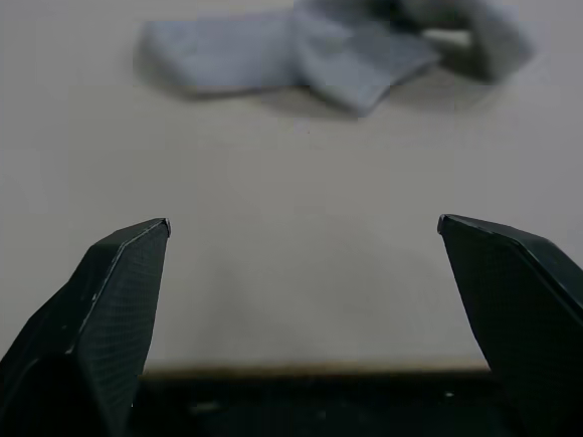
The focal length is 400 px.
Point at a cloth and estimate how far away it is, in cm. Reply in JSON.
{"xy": [352, 37], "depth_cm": 21.2}
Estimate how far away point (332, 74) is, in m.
0.208
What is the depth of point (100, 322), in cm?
6.1
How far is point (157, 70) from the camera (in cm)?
22.6
